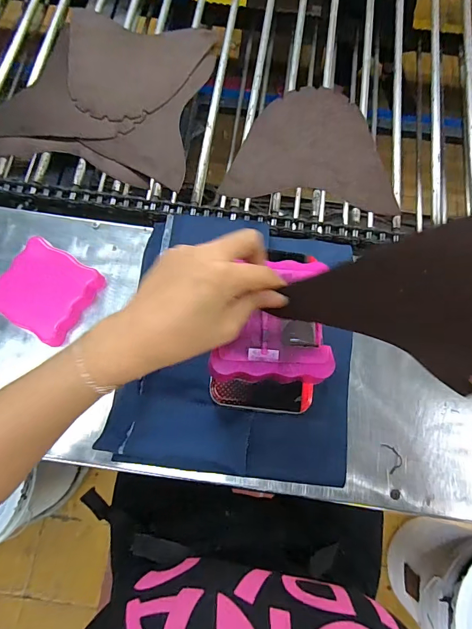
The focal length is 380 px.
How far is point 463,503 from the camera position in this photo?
16.29 inches

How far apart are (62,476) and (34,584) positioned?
0.30 meters

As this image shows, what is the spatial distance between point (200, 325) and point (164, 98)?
0.48m

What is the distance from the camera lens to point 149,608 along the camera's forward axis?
234 mm

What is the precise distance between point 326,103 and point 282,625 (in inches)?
25.35

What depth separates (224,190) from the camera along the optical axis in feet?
1.77

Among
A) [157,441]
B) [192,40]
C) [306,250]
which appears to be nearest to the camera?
[157,441]

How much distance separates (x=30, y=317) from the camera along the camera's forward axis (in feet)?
1.49

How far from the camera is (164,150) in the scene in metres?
0.56

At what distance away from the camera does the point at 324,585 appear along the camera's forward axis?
275mm

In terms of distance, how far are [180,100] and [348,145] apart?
0.870ft

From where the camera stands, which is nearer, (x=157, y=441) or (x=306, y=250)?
(x=157, y=441)

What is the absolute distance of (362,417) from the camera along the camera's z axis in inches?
17.36

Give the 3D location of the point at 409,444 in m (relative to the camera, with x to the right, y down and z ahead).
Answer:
(0.198, 0.149, 0.434)

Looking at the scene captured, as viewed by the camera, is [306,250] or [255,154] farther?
[255,154]

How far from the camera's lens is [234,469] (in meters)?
0.41

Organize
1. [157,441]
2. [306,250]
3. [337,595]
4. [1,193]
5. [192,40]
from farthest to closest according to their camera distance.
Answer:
[192,40]
[1,193]
[306,250]
[157,441]
[337,595]

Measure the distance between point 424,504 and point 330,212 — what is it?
1.234ft

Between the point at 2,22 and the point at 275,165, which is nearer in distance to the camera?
the point at 275,165

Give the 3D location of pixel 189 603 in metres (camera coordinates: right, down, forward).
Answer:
(-0.028, 0.177, 0.235)

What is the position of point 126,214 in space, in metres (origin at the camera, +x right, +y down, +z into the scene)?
(-0.153, -0.140, 0.534)

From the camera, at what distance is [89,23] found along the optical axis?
62.0 centimetres

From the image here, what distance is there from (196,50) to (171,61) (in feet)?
0.15
